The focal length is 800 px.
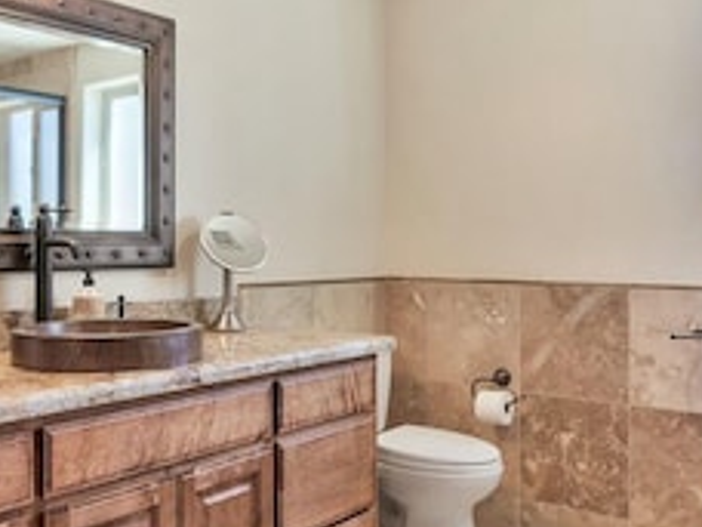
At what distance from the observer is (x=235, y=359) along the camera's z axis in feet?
6.18

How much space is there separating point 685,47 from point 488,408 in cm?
142

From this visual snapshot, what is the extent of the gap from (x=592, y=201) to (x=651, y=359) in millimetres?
583

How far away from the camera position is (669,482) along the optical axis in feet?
8.95

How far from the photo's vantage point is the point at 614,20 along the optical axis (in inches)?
112

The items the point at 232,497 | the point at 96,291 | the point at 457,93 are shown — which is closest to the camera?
the point at 232,497

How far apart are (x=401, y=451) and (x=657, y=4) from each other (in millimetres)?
1744

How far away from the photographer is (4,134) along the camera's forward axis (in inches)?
80.2

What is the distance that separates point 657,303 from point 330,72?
4.82ft

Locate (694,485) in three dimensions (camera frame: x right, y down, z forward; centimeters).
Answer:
(114, 74, 268)

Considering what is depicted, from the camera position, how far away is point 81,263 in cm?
220

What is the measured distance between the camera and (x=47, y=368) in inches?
65.7

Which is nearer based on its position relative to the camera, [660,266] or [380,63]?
[660,266]

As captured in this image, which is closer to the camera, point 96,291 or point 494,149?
point 96,291

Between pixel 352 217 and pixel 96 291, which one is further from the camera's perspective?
pixel 352 217

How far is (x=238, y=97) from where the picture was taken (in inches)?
107

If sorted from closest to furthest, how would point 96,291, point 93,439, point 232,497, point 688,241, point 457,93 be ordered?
1. point 93,439
2. point 232,497
3. point 96,291
4. point 688,241
5. point 457,93

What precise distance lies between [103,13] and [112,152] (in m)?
0.39

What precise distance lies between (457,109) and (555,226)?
2.07 feet

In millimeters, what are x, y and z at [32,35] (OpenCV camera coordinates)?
(-838, -598, 2072)

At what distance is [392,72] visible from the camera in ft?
11.0

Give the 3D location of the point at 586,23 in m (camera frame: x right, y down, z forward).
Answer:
(0.85, -0.87, 2.89)

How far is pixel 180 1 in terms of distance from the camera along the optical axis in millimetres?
2489
